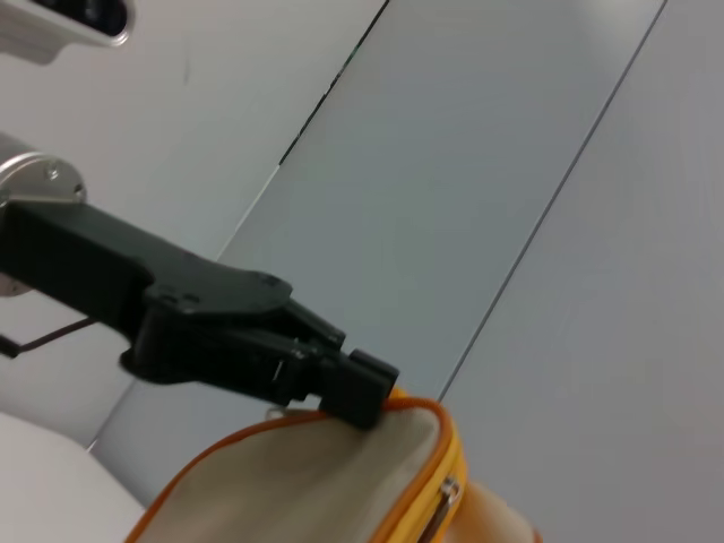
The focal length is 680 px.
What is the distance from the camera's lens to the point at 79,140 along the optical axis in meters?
0.736

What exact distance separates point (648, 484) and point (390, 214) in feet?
1.251

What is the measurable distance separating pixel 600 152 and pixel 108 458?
2.109 feet

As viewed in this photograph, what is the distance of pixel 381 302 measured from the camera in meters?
0.704

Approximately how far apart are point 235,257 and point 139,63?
254 mm

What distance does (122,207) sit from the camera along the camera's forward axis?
2.590ft

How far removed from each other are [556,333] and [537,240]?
0.317ft

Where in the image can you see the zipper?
[450, 493]

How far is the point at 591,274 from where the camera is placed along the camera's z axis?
23.33 inches

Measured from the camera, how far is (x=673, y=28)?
2.162 feet

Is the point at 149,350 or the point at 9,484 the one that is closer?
the point at 149,350

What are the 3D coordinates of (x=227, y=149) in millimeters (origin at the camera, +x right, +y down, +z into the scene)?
(-177, -154, 856)

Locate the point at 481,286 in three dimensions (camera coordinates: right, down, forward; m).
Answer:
(0.105, 0.013, 0.644)

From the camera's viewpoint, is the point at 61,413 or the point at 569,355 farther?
the point at 61,413

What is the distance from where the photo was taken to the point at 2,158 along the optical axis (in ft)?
0.607

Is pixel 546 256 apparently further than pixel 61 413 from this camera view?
No

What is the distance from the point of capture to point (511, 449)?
1.843 ft

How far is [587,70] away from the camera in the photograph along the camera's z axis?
0.689 m
